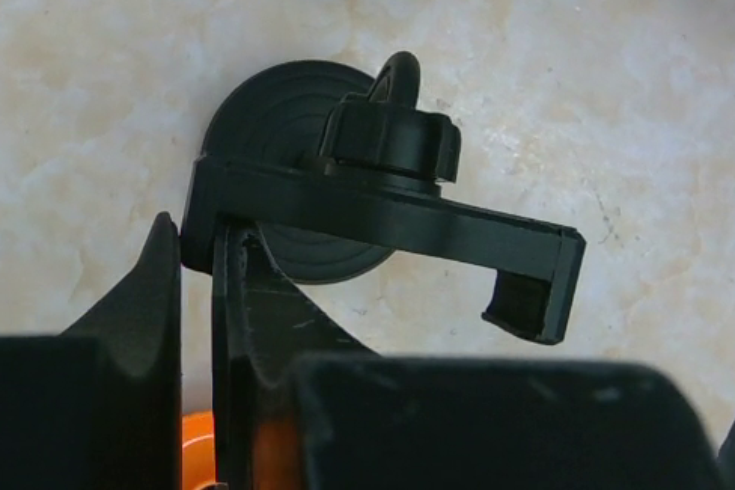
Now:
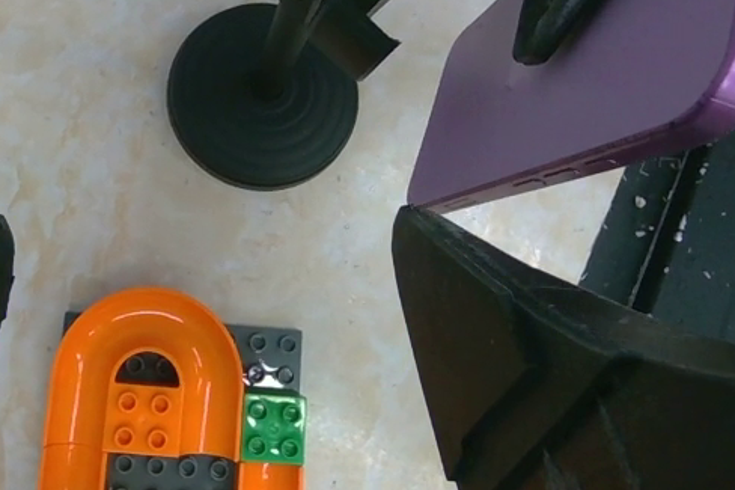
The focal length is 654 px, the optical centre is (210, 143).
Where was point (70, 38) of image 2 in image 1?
[137, 98]
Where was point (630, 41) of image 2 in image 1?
out of view
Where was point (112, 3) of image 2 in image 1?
[185, 56]
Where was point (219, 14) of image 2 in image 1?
[311, 74]
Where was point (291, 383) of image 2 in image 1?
out of view
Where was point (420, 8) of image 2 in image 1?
[559, 61]
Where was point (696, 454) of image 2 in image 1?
on the gripper
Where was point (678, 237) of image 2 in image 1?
out of view
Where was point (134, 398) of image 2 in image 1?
out of view
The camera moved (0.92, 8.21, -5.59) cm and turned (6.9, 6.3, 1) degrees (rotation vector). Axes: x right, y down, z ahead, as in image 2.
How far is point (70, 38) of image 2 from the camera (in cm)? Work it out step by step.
In image 1: (137, 98)
Lens distortion: small
With the camera's turn undone = (137, 98) rotated by (-6.9, -6.3, -1) degrees = (63, 179)
Parallax in y = 179 - 38 = 141 px
Pixels from centre = 179 - 143 = 36 px
Depth = (focal length × move down - pixels from centre × move ahead) / parallax = (654 × 8.21 - 36 × (-5.59)) / 141 = (5369.34 - (-201.24)) / 141 = 5570.58 / 141 = 39.5 cm
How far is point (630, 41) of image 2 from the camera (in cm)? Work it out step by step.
In image 1: out of view, so can't triangulate
Depth by eye ≈ 12.0 cm
